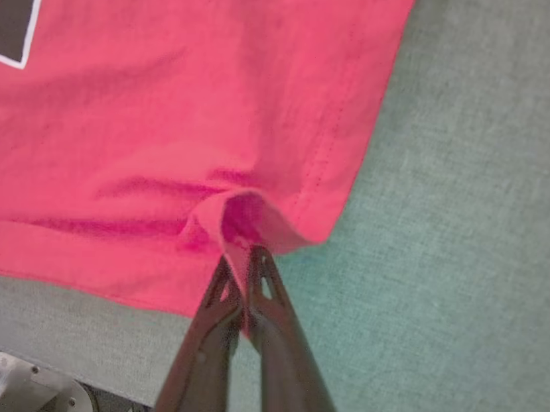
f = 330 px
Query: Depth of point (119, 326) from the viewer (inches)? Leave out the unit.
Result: 5.8
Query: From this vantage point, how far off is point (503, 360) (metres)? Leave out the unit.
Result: 0.133
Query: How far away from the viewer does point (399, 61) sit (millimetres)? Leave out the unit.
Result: 124
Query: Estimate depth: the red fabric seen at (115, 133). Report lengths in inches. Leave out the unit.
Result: 5.0
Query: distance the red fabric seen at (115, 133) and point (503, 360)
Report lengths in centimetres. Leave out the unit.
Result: 18.0
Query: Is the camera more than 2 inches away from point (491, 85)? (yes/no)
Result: yes
